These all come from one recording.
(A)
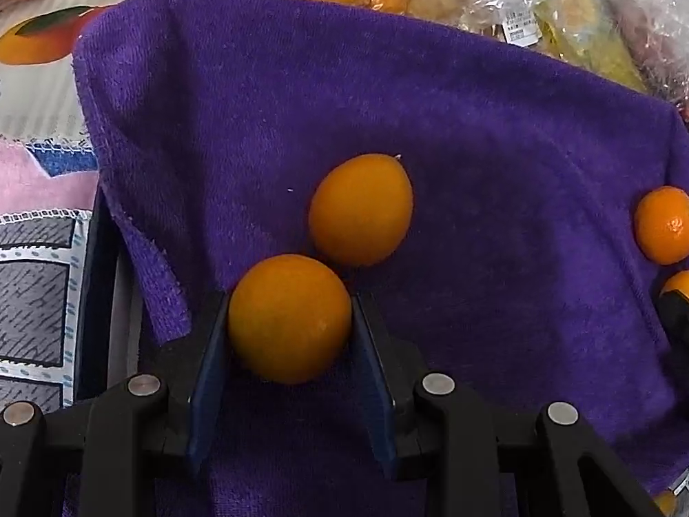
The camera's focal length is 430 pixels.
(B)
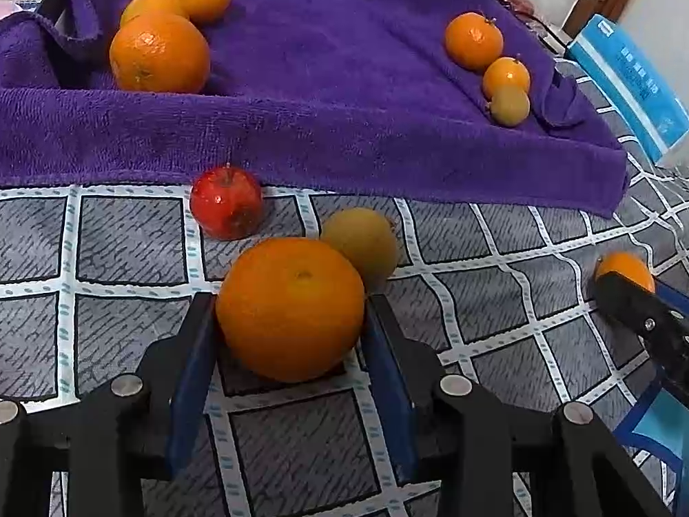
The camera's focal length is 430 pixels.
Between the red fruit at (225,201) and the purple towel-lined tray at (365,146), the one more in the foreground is the red fruit.
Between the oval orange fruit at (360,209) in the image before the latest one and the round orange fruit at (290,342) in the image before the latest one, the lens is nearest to the round orange fruit.
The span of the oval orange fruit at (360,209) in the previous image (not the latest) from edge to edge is 3.3 cm.
